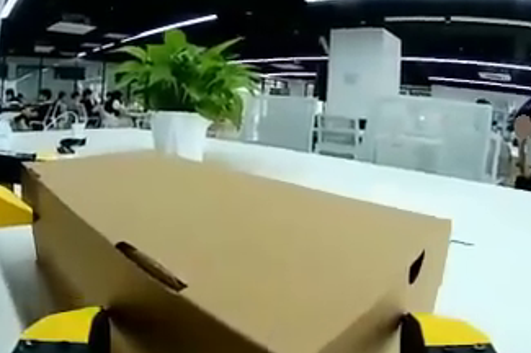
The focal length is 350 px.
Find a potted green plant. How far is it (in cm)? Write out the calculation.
Pixel: (188, 82)
Edge pixels: (150, 108), (241, 65)
Size in pixels = √((241 − 150)² + (108 − 65)²) = 101 px
True size ≈ 25.2 cm
Depth = focal length × true size / size in pixels = 350 × 25.2 / 101 = 87.3 cm
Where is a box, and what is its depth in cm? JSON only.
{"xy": [257, 294], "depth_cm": 9.3}
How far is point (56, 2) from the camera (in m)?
4.365
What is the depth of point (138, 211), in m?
0.160
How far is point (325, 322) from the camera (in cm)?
7.9
